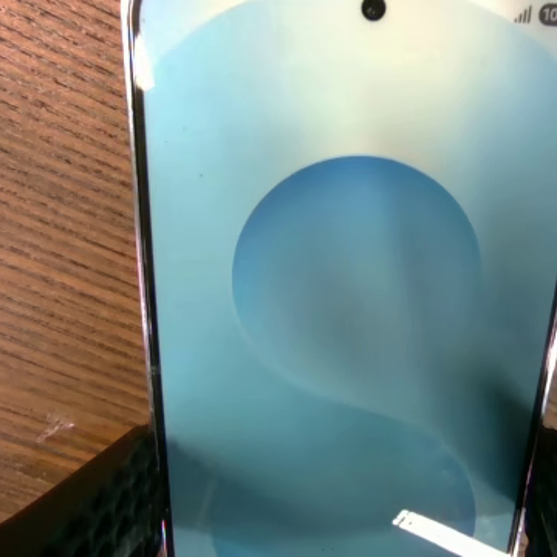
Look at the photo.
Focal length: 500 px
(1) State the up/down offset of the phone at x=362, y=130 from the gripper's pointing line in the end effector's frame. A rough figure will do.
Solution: 6 cm up
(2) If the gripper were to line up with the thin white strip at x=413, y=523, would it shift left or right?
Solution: right
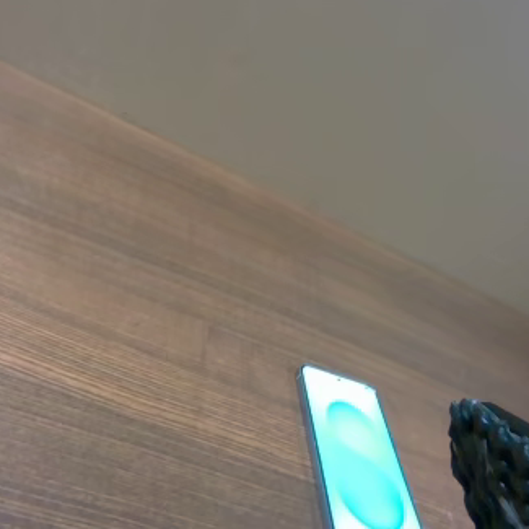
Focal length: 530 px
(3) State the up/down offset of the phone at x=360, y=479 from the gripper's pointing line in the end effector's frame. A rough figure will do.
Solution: 21 cm down
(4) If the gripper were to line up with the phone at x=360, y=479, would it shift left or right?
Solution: right
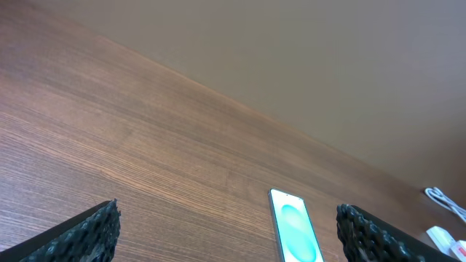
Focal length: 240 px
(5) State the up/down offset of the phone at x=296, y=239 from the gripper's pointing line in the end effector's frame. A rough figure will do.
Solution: 21 cm down
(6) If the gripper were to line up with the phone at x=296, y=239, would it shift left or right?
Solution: right
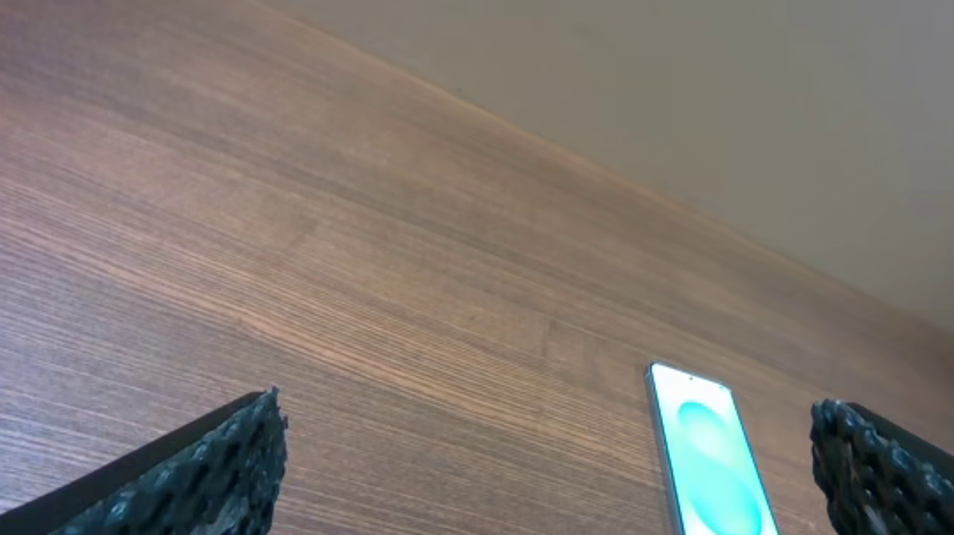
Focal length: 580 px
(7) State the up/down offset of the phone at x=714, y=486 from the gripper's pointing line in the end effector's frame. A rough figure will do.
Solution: 21 cm down
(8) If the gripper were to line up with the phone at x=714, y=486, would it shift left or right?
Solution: right
